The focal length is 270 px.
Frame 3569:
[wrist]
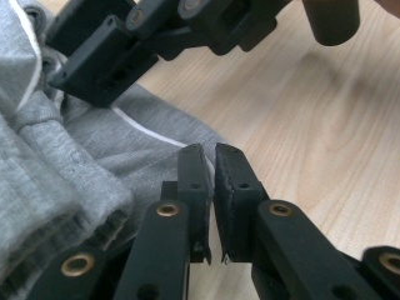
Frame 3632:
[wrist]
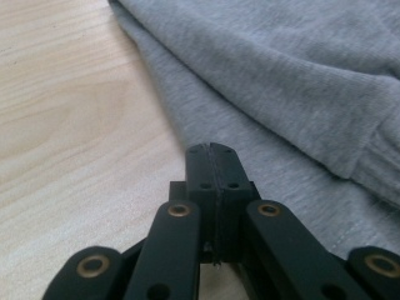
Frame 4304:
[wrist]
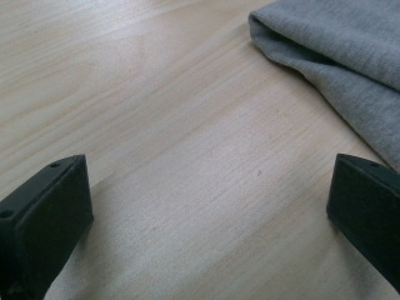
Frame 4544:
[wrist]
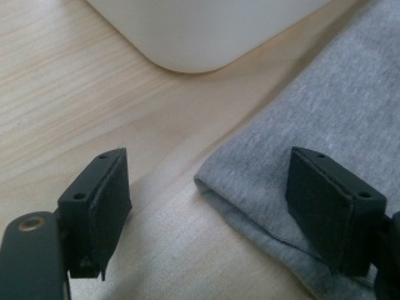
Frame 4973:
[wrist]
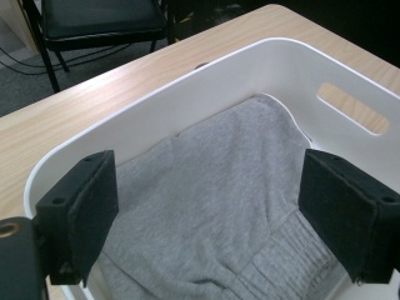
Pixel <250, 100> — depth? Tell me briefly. Depth: 12.0 inches.
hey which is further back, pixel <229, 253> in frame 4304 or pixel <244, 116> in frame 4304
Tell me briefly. Pixel <244, 116> in frame 4304, I'd say.
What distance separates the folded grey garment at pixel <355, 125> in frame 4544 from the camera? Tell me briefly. It's roughly 4.3 inches from the lens.
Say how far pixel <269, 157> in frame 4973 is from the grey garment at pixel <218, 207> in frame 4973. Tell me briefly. ~2.8 inches
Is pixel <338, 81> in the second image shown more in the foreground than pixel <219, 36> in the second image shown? yes
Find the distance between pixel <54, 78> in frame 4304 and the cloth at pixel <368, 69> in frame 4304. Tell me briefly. Estimated: 5.4 inches.
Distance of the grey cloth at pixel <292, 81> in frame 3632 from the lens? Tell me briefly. The camera is 4.2 inches from the grey cloth at pixel <292, 81> in frame 3632.
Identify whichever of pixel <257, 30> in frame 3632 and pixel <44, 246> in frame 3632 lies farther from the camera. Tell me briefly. The more distant is pixel <257, 30> in frame 3632.
